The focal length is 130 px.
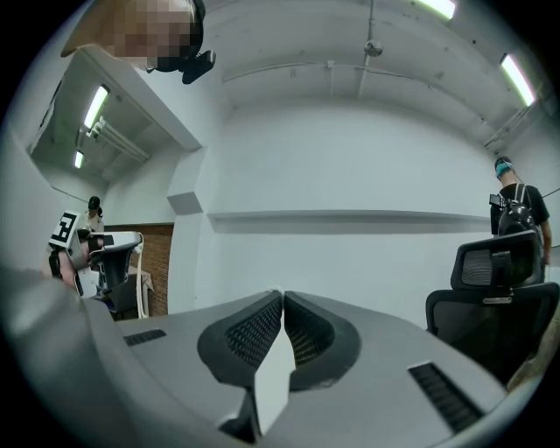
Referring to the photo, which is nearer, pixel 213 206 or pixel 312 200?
pixel 312 200

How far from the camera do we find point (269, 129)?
1.280 m

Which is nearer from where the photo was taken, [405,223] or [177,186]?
[405,223]

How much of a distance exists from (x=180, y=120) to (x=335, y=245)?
1723mm

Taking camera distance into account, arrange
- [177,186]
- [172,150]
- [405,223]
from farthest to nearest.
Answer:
[172,150] > [177,186] > [405,223]

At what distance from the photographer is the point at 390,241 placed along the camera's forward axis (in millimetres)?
945

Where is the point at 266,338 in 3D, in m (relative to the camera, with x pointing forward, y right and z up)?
(0.085, -0.012, -0.088)

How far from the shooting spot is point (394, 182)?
0.908 metres

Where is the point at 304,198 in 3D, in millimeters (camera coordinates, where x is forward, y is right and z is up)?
(1006, 176, 213)

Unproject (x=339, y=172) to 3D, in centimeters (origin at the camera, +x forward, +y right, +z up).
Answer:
(101.1, 48.0, 44.0)

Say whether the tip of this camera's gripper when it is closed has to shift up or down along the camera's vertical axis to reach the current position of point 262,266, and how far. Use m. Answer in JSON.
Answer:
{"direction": "down", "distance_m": 0.294}

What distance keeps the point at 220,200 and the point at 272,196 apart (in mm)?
501

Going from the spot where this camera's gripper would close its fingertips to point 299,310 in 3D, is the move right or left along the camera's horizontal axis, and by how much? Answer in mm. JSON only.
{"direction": "right", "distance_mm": 20}

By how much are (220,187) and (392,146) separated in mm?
1764

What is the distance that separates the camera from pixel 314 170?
1055 mm

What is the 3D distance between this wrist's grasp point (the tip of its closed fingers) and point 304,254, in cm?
98.6

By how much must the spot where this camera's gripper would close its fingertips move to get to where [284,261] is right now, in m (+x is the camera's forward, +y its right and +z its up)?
(0.965, 0.029, -0.240)

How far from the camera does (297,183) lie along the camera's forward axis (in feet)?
3.445

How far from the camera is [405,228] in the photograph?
0.936 meters

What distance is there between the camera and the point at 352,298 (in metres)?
0.901

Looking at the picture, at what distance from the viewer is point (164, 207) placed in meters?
1.352

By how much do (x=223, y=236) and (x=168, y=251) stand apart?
89.0cm

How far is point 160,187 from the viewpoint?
57.98 inches

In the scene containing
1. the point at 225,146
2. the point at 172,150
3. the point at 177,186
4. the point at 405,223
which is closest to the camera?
the point at 405,223

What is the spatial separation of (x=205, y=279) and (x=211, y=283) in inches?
3.60

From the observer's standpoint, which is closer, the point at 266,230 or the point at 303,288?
the point at 303,288

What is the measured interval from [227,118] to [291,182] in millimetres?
1449
